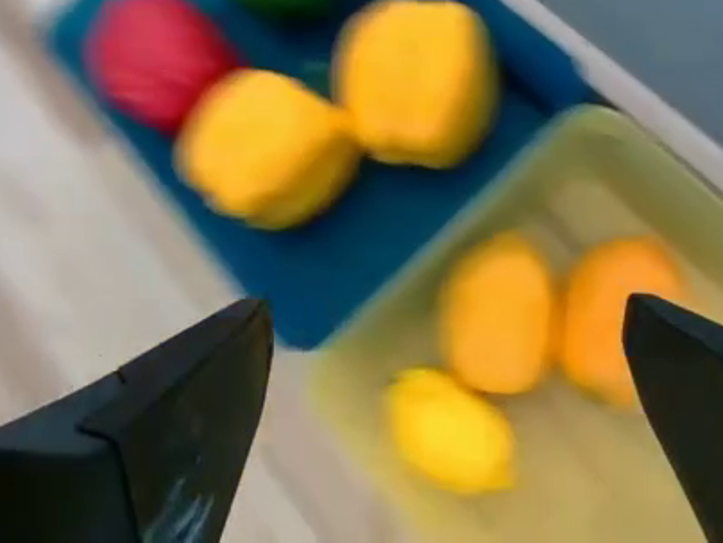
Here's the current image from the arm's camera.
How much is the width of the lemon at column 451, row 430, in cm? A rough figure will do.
4 centimeters
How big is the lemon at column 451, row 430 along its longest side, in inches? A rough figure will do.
3 inches
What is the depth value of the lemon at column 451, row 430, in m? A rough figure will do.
0.25 meters
